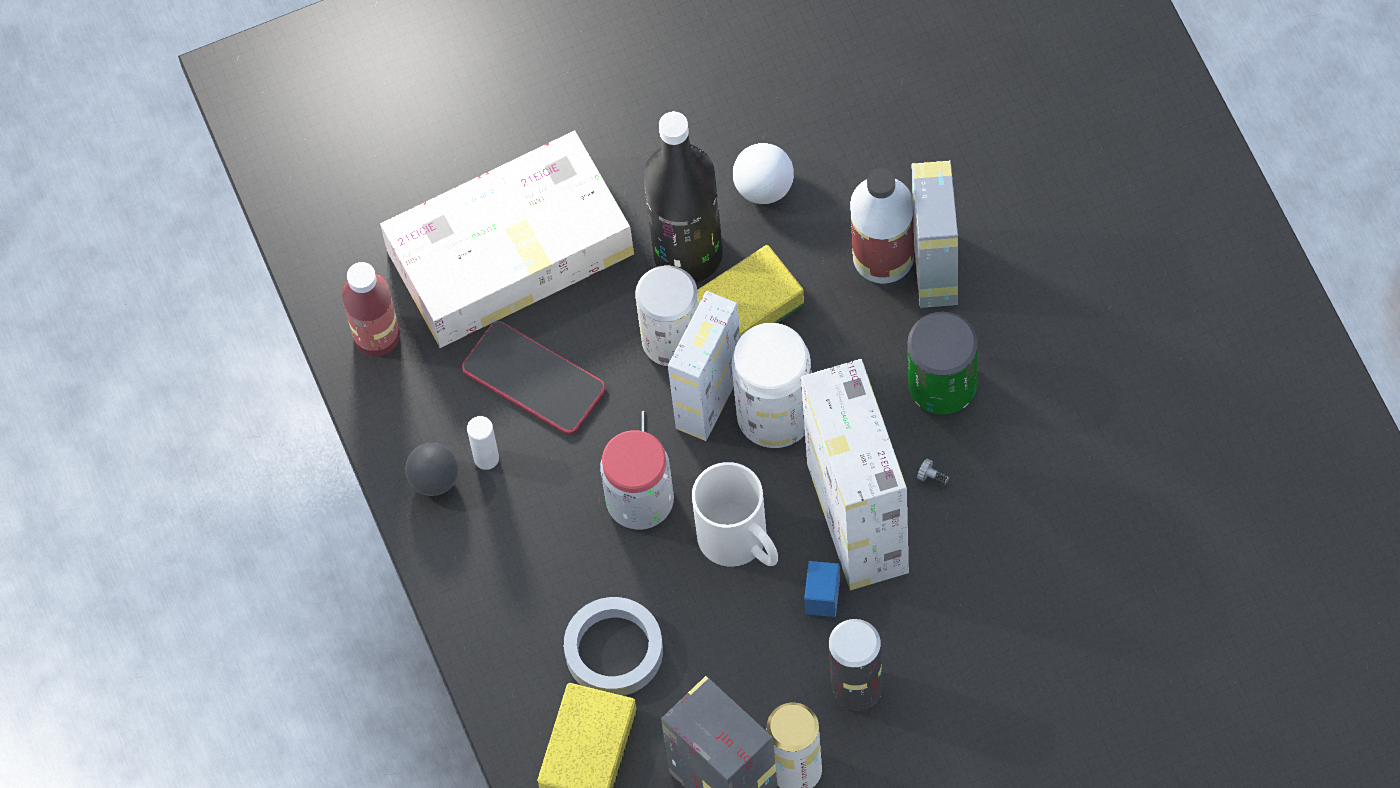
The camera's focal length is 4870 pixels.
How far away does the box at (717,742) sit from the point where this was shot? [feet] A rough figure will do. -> 16
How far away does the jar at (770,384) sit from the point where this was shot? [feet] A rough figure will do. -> 17
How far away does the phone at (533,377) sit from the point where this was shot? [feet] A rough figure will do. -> 17
